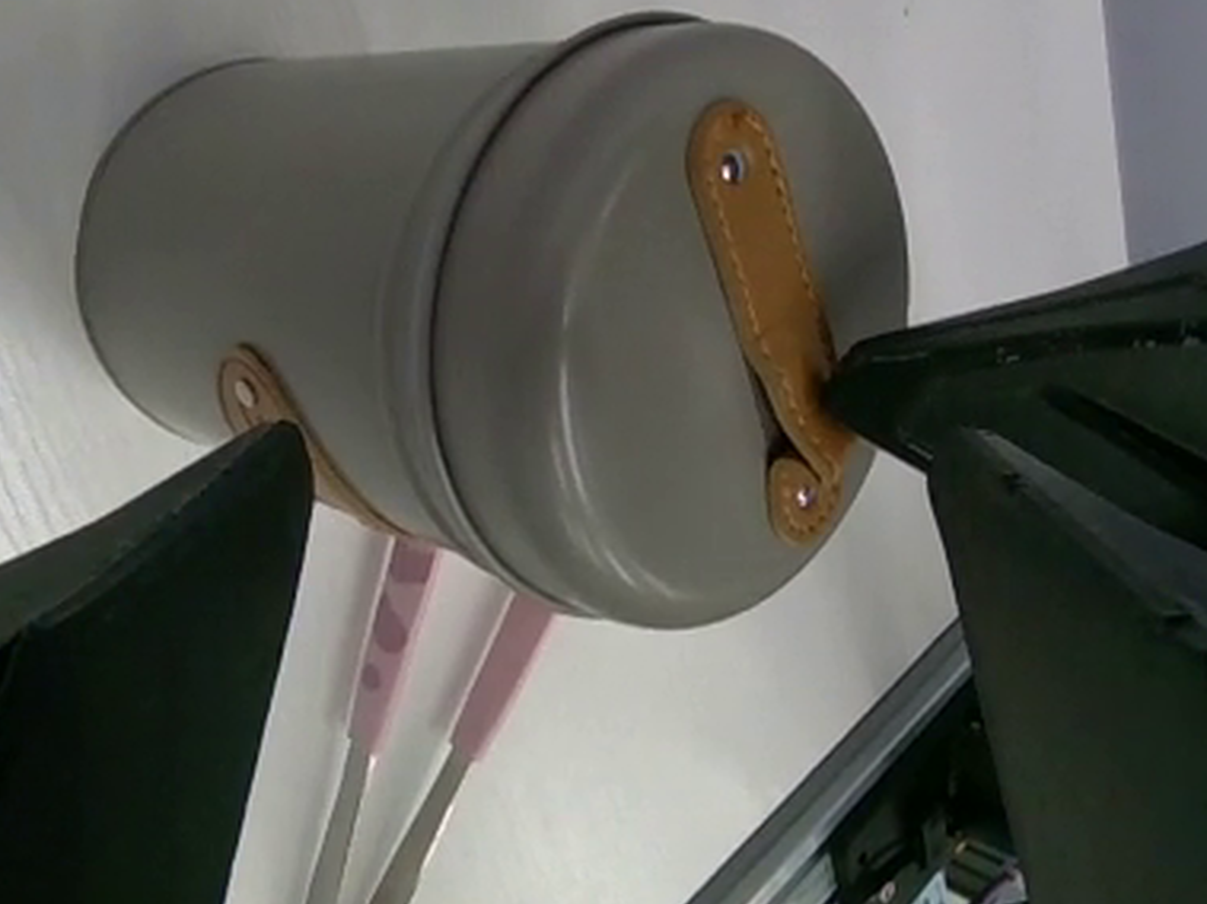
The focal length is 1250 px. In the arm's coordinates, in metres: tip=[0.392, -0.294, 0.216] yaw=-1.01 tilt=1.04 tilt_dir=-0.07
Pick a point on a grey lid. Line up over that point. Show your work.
Grey lid: pixel (600, 421)
Spot straight below the gripper: (27, 311)
Offset right in the image ≈ 0.025 m
Offset up in the image ≈ -0.004 m
Image right, in the arm's axes = (cos(yaw), sin(yaw)) = (cos(-1.01), sin(-1.01)) = (0.532, -0.847)
Image up, in the arm's axes = (-sin(yaw), cos(yaw)) = (0.847, 0.532)
Move = offset right × image right + offset up × image up = 0.025 × (0.532, -0.847) + (-0.004) × (0.847, 0.532) = (0.010, -0.023) m
New position = tip + move = (0.392, -0.294) + (0.010, -0.023) = (0.402, -0.317) m
Length of the move = √(0.010² + (-0.023)²) = 0.025 m
Already lined up (within 0.02 m)? 0.025 ≥ 0.02, so no
